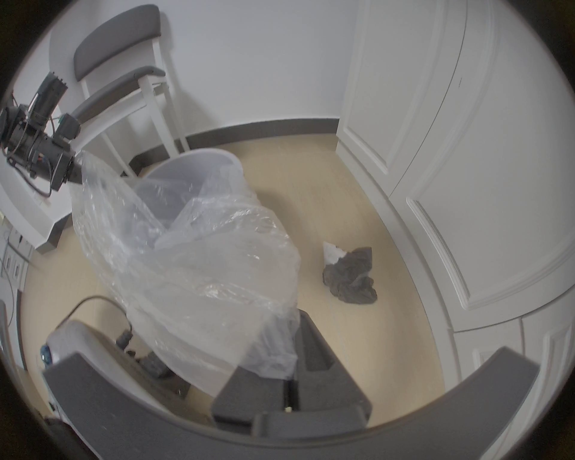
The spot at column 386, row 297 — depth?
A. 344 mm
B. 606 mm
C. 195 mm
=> A
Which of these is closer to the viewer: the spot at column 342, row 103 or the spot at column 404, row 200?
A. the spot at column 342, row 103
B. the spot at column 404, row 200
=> B
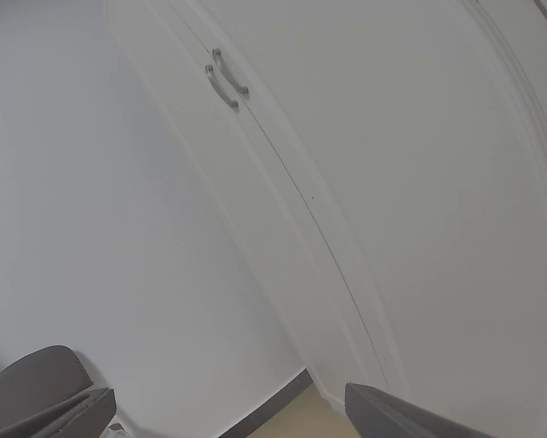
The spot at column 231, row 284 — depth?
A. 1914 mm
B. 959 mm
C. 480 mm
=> B
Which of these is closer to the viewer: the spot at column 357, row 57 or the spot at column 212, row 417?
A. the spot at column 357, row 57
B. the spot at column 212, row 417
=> A
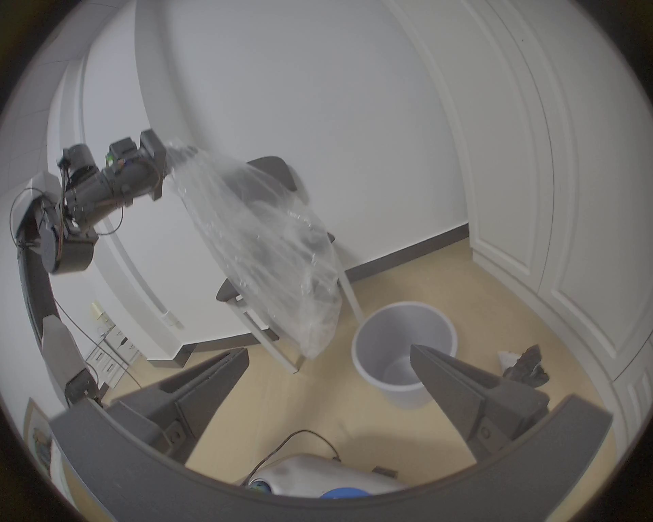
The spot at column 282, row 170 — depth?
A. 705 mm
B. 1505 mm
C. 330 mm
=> A
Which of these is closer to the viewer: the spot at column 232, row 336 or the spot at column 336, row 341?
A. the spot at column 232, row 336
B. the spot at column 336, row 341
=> B
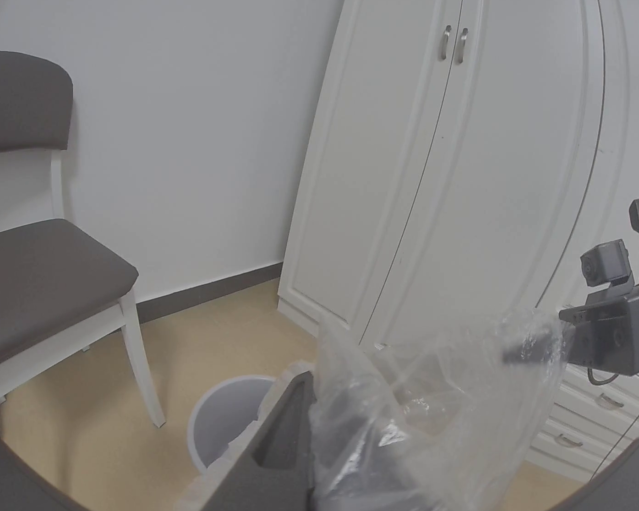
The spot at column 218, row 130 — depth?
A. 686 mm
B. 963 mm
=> A
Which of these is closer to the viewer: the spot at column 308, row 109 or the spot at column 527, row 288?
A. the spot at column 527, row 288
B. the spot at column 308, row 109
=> A
